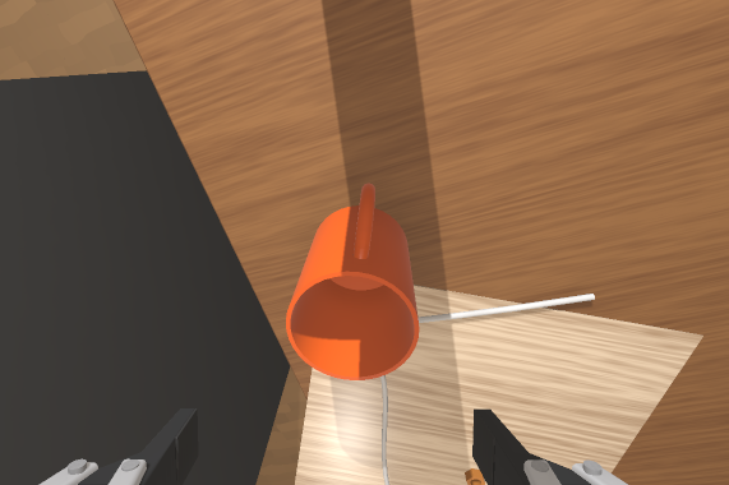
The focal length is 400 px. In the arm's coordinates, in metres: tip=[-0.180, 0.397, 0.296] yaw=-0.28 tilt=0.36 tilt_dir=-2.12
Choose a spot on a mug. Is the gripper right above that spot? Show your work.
Mug: pixel (355, 308)
Going straight down, the gripper lands at: (361, 220)
Gap right in the picture ≈ -0.002 m
Gap up in the picture ≈ -0.070 m
Picture right, in the arm's axes = (cos(yaw), sin(yaw)) = (cos(-0.28), sin(-0.28)) = (0.961, -0.276)
Picture up, in the arm's axes = (-sin(yaw), cos(yaw)) = (0.276, 0.961)
Move = gap right × picture right + gap up × picture up = -0.002 × (0.961, -0.276) + (-0.070) × (0.276, 0.961) = (-0.021, -0.067) m
Target = tip + move = (-0.180, 0.397) + (-0.021, -0.067) = (-0.201, 0.330) m
Length of the move = √((-0.021)² + (-0.067)²) = 0.070 m
Lined up (within 0.02 m)? 0.070 ≥ 0.02, so no
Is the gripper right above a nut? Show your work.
Nut: pixel (474, 479)
Going straight down, the gripper lands at: (361, 220)
Gap right in the picture ≈ 0.139 m
Gap up in the picture ≈ -0.311 m
Picture right, in the arm's axes = (cos(yaw), sin(yaw)) = (cos(-0.28), sin(-0.28)) = (0.961, -0.276)
Picture up, in the arm's axes = (-sin(yaw), cos(yaw)) = (0.276, 0.961)
Move = gap right × picture right + gap up × picture up = 0.139 × (0.961, -0.276) + (-0.311) × (0.276, 0.961) = (0.048, -0.337) m
Target = tip + move = (-0.180, 0.397) + (0.048, -0.337) = (-0.132, 0.060) m
Length of the move = √(0.048² + (-0.337)²) = 0.340 m
Lined up (within 0.02 m)? 0.340 ≥ 0.02, so no
